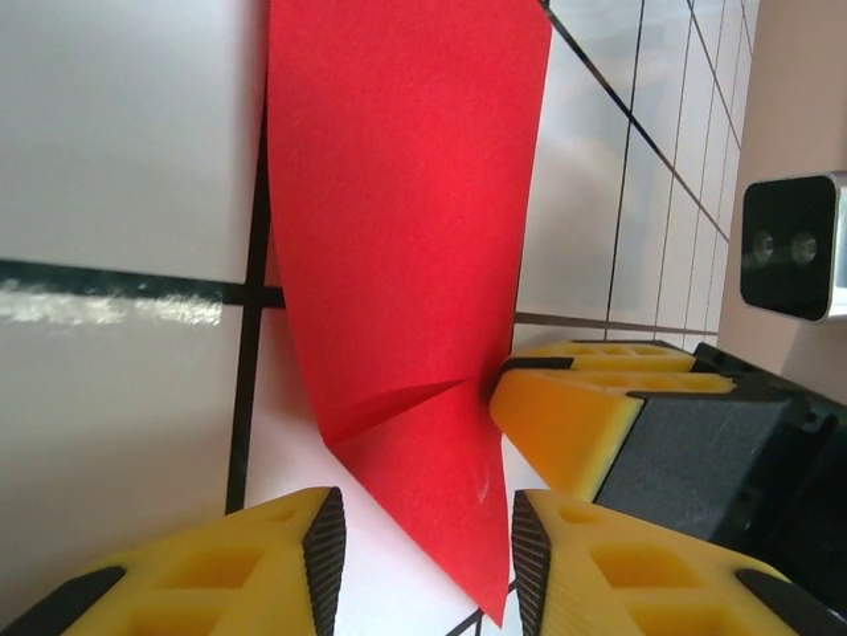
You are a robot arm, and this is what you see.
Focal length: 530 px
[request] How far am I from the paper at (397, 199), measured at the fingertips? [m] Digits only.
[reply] 0.07
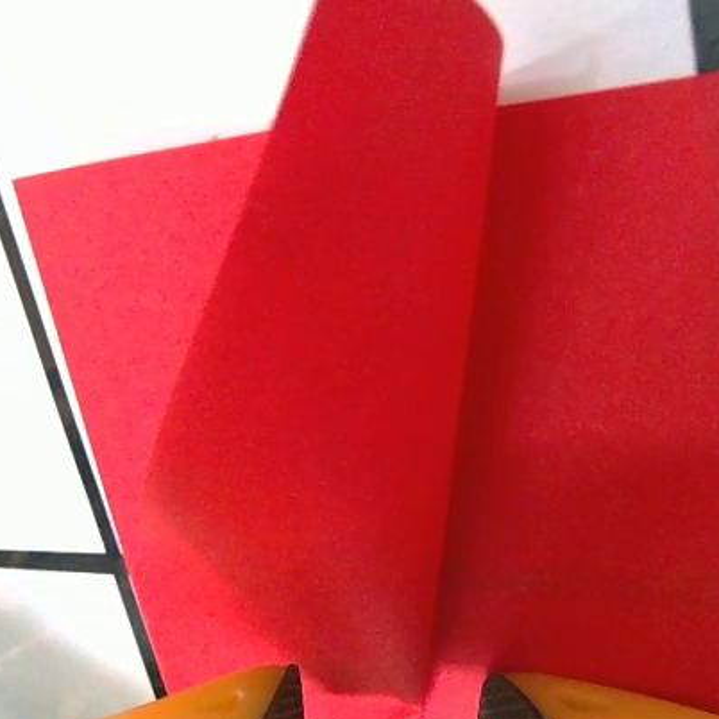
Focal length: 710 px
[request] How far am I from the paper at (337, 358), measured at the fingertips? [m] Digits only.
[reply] 0.05
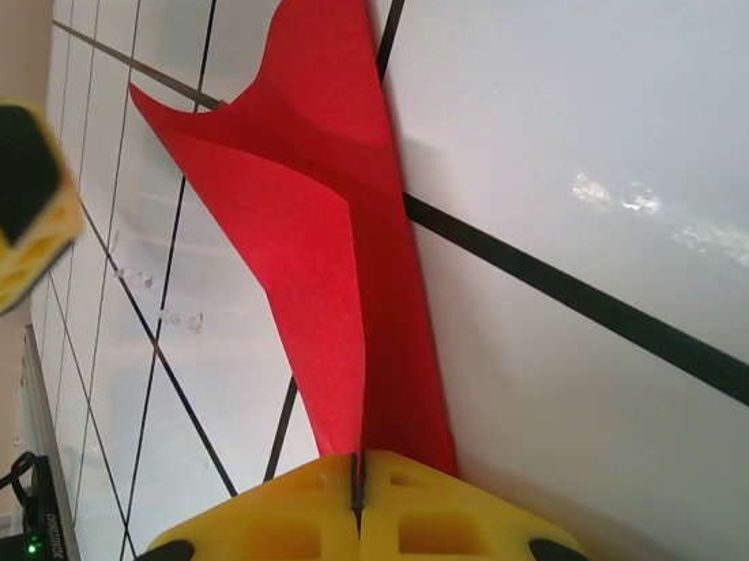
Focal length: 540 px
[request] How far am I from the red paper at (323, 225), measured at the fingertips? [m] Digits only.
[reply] 0.05
